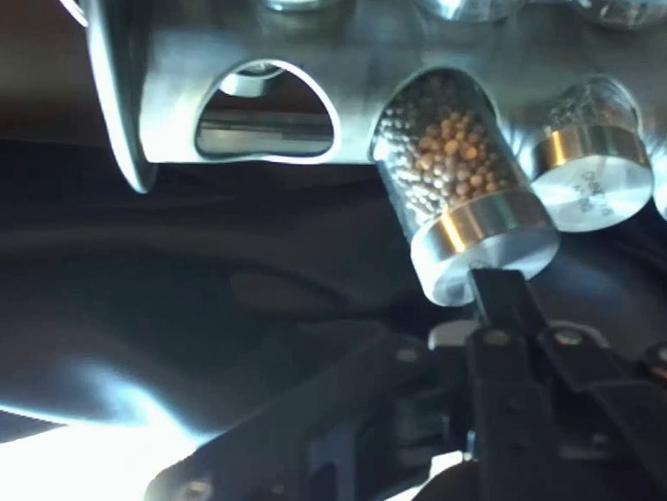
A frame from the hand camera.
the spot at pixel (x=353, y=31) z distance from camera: 18.7 cm.
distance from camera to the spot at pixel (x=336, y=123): 19.9 cm.
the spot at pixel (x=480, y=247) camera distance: 16.4 cm.
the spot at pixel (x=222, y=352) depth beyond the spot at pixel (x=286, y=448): 27.3 cm.
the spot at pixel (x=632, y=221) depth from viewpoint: 40.8 cm.
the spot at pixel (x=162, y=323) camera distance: 36.2 cm.
